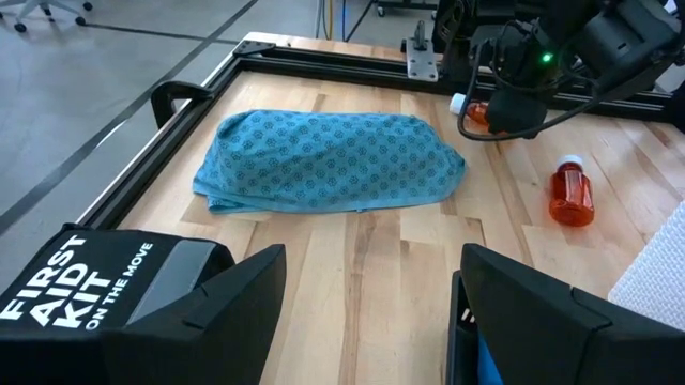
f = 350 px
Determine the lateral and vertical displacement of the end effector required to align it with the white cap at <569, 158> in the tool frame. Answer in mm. Right: 266 mm / down: 46 mm.
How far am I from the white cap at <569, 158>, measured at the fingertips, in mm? 418 mm.
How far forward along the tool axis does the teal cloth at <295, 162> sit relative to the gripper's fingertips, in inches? 9.2 in.
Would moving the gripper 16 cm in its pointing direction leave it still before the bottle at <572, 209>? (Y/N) Y.
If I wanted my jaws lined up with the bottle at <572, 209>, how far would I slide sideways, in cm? Right: 22.9 cm.
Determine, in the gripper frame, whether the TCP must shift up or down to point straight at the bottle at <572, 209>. Down.
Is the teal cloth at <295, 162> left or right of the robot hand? Left.
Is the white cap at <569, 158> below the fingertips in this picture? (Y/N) N.
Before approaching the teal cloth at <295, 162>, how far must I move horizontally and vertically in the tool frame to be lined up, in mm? Left: 59 mm / down: 29 mm.
